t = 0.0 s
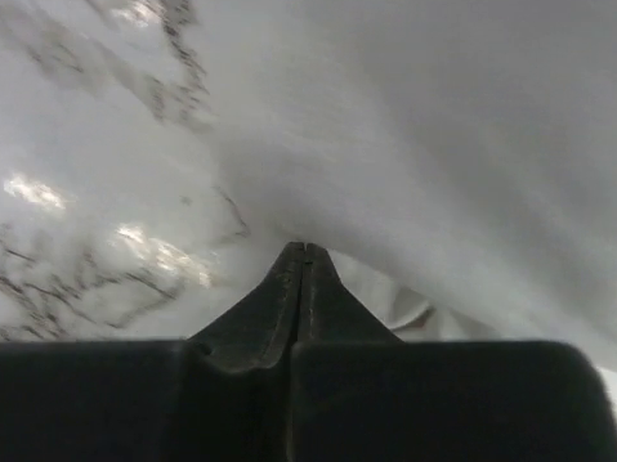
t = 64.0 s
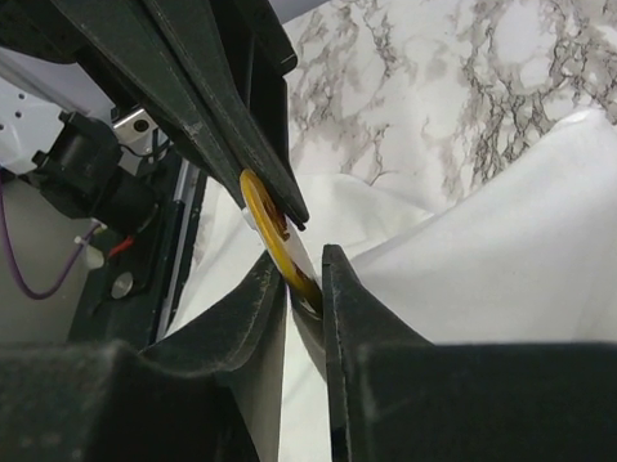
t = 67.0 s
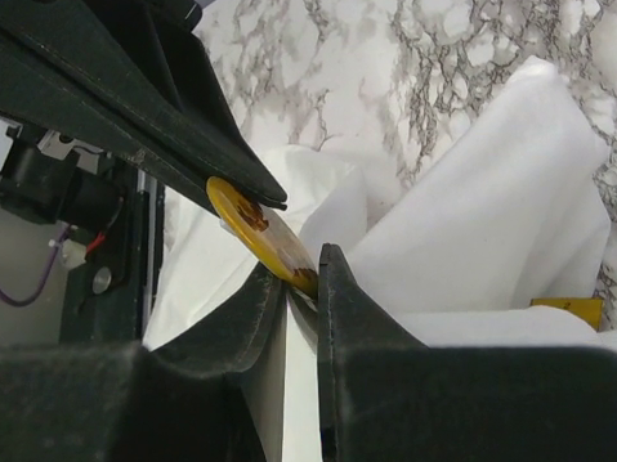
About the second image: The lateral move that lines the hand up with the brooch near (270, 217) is 0.9 centimeters to the left.
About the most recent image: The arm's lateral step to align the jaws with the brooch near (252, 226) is 1.3 centimeters to the left.
